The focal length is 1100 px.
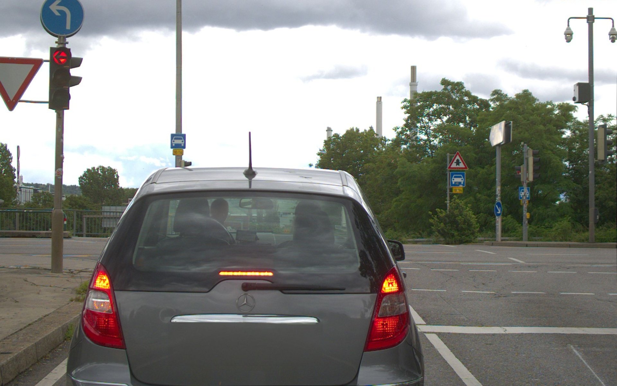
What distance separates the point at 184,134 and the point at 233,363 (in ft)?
127

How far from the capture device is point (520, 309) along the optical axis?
44.2 feet

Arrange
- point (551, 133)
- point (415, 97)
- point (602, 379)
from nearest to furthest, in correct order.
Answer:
point (602, 379)
point (551, 133)
point (415, 97)

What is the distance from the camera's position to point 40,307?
11253 mm

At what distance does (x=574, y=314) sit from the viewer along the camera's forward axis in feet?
42.8

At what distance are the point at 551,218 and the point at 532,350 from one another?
43533 mm

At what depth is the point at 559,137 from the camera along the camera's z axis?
175 ft

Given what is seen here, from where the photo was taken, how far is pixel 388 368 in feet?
16.8

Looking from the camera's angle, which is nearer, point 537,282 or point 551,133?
point 537,282

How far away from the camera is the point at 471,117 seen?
72.2 m

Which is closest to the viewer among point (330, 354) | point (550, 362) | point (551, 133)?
point (330, 354)

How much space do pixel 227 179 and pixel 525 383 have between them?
3670mm

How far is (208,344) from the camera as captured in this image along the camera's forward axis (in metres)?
5.06

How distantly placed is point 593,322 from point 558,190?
136 ft

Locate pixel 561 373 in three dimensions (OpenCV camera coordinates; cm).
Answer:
(206, 148, 889)

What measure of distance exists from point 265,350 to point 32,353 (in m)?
3.80

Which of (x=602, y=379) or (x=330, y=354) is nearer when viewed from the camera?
(x=330, y=354)

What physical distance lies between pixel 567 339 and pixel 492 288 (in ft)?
18.4

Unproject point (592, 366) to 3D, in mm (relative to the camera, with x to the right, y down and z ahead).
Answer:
(2370, 1464, 9140)

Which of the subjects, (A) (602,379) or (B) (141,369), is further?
(A) (602,379)

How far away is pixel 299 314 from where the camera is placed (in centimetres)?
507

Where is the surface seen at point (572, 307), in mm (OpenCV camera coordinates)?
(3362, 1484, 13907)

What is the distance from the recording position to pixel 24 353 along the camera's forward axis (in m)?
8.29
